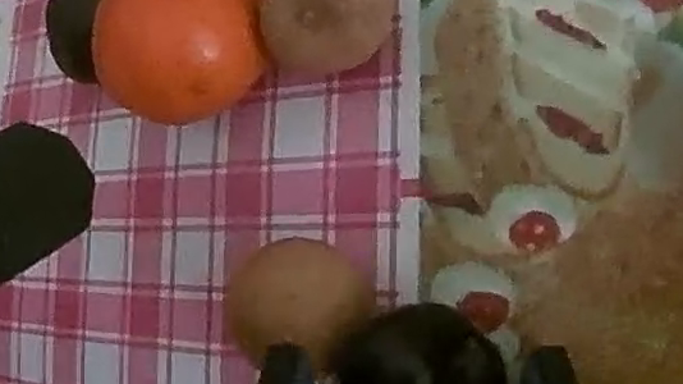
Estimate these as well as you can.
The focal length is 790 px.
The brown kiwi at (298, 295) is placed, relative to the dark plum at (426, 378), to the left in this shot.
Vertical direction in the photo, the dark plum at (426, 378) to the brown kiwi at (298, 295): up.
